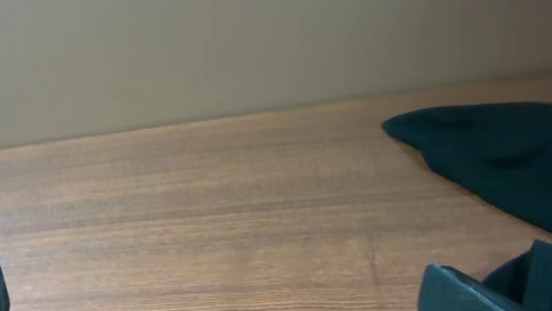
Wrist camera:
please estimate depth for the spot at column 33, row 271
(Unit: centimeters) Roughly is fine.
Roughly 39 cm

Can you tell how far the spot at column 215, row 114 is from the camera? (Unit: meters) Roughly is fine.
Roughly 0.64 m

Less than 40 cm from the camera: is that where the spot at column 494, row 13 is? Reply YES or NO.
NO

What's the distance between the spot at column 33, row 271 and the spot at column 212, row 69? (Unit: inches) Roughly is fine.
Roughly 13 in

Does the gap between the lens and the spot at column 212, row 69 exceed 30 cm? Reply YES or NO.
YES

